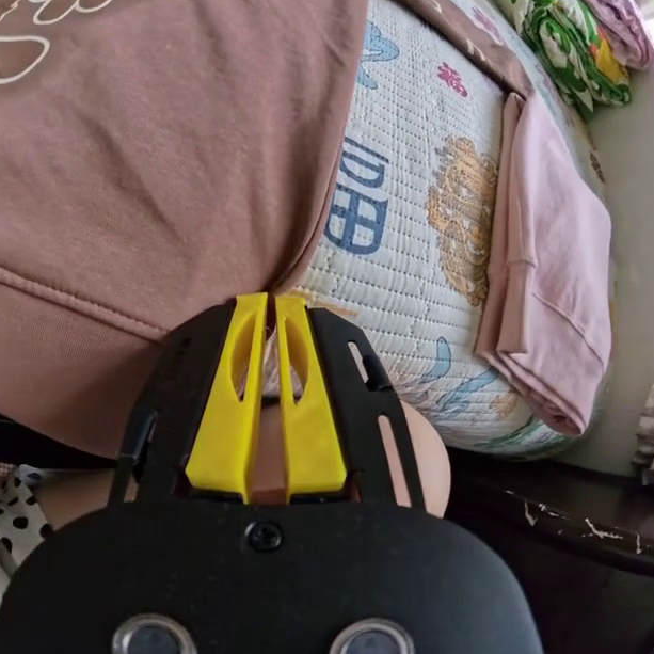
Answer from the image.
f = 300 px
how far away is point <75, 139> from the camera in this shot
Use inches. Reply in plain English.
The distance between the lens and point <75, 139> is 4.4 in.

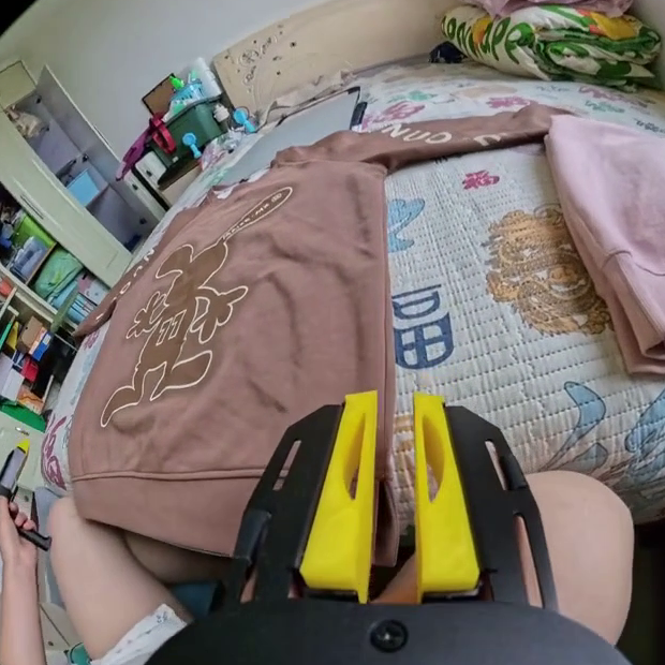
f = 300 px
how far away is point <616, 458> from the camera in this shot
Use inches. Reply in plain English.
The distance between the lens and point <616, 458> is 6.4 in.

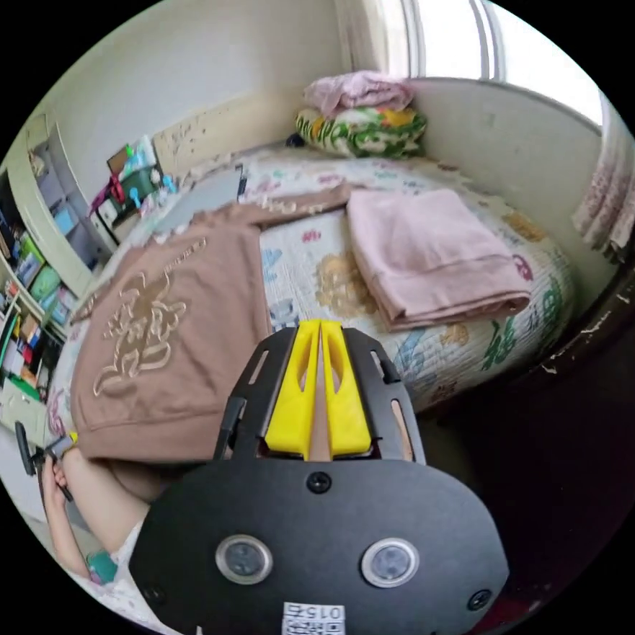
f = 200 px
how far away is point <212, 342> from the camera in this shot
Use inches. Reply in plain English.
The distance between the lens and point <212, 342> is 14.9 in.

